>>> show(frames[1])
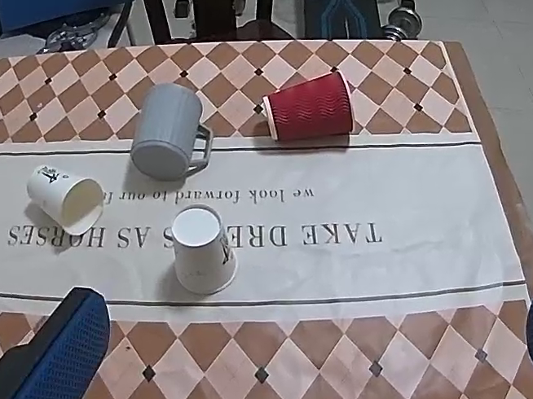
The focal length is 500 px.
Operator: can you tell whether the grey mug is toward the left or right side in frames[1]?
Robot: left
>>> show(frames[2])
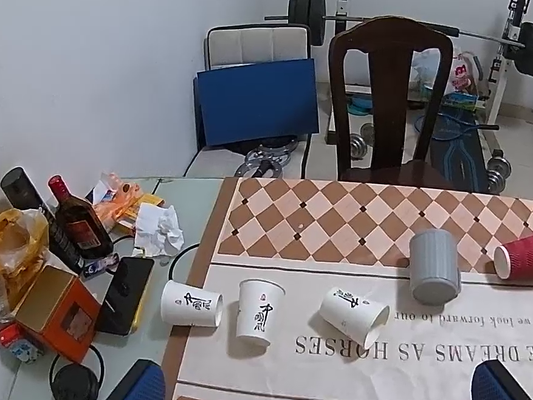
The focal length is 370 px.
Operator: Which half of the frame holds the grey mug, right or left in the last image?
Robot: right
